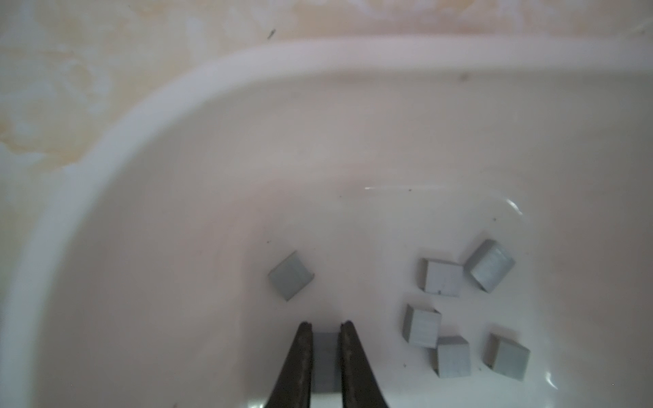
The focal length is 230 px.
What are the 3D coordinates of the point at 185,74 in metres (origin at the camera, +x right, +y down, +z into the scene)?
(-0.061, -0.053, 0.099)

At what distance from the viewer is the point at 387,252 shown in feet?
0.32

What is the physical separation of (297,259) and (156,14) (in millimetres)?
117

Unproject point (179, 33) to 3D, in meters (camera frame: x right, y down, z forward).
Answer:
(-0.063, -0.070, 0.099)

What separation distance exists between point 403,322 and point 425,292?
0.01m

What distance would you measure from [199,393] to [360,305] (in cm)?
7.6

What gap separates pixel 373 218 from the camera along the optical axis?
98 mm

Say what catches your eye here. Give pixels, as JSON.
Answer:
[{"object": "white tray", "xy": [211, 70]}]

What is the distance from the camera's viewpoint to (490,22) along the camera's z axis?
0.11m

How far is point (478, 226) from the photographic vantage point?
10.0 centimetres

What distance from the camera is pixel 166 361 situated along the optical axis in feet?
0.31

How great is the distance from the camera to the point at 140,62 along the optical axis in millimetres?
98

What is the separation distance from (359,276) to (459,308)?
0.05 m

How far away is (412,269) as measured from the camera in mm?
99

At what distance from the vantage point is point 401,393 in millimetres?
98
